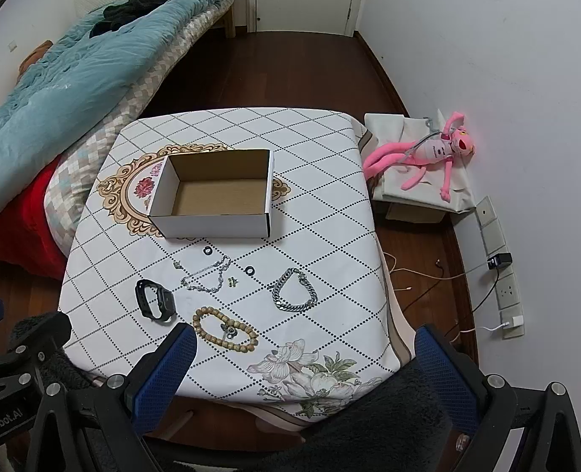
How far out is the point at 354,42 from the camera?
5.691 feet

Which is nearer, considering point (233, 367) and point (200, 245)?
point (233, 367)

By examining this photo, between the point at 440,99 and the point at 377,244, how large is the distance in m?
0.834

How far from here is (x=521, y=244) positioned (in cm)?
49.3

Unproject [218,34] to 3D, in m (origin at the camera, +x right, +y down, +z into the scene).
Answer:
(-0.664, -1.794, 1.742)

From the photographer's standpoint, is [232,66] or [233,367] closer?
[233,367]

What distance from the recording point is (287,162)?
1.534 ft

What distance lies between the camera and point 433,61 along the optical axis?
799mm

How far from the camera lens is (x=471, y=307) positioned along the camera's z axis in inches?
27.63

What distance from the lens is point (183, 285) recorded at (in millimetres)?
359

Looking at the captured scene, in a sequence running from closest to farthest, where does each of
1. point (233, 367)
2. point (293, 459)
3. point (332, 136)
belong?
point (293, 459)
point (233, 367)
point (332, 136)

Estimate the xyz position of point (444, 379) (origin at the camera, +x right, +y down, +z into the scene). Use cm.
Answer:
(5.6, 5.2, 7.2)

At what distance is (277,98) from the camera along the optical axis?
126.2 cm

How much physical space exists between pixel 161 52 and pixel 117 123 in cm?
36.0

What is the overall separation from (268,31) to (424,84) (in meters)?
1.620

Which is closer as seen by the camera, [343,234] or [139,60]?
[343,234]

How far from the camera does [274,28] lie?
68.77 inches

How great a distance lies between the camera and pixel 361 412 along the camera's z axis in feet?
0.901

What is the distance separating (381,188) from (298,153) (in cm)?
38.3

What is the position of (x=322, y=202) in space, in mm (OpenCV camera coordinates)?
(54, -56, 430)

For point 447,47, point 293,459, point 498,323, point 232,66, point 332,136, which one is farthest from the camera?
point 232,66

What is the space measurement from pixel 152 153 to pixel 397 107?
1282 mm

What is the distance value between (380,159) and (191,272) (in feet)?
2.219
